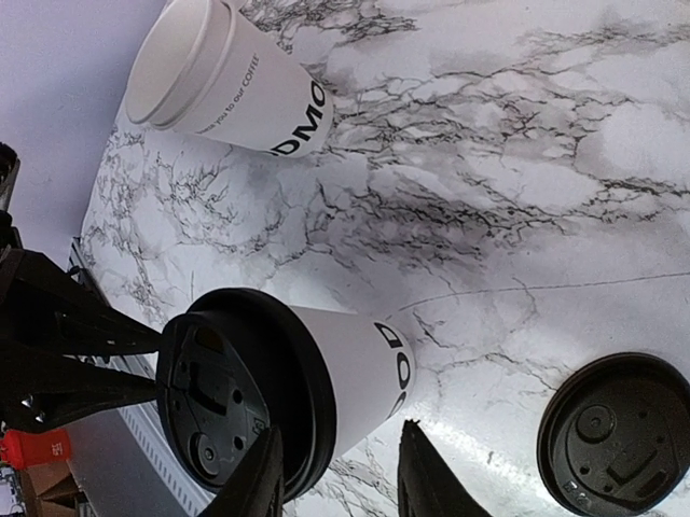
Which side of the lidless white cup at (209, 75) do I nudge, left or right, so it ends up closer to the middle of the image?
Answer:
Left
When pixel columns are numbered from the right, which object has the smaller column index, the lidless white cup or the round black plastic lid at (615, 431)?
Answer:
The round black plastic lid
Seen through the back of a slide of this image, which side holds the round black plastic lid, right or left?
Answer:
Left
